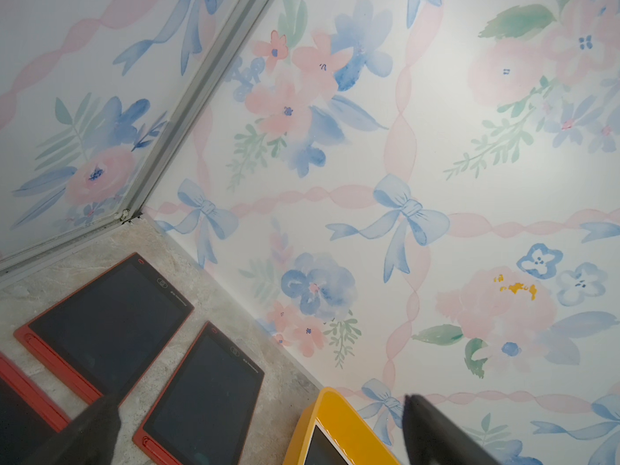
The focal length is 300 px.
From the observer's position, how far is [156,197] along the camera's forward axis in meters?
0.579

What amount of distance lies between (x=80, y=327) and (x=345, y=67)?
0.519 m

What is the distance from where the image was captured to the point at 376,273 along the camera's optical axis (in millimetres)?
598

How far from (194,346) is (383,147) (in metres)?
0.438

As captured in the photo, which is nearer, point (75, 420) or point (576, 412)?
point (75, 420)

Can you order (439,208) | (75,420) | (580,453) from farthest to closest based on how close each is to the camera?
1. (580,453)
2. (439,208)
3. (75,420)

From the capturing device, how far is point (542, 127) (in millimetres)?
496

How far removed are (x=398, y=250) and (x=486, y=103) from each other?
0.810 ft

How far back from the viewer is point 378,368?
2.183ft

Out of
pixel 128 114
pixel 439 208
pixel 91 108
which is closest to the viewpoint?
pixel 91 108

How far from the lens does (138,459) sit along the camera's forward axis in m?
0.305

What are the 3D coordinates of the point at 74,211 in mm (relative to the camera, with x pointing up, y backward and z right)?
(33, -433, -389)

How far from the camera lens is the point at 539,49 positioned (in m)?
0.465

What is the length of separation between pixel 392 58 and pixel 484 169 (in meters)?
0.217

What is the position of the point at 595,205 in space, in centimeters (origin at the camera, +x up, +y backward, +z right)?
(3.8, -52.7, 42.3)

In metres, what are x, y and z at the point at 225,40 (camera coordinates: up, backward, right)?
(0.286, -0.461, -0.136)

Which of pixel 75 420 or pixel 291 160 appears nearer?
pixel 75 420

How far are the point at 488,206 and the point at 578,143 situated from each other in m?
0.130

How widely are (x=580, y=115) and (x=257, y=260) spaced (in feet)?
1.765

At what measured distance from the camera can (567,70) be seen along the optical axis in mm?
471

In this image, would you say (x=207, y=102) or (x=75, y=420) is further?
(x=207, y=102)

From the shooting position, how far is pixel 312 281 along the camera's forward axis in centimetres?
61.3

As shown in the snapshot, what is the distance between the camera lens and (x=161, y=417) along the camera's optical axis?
349mm
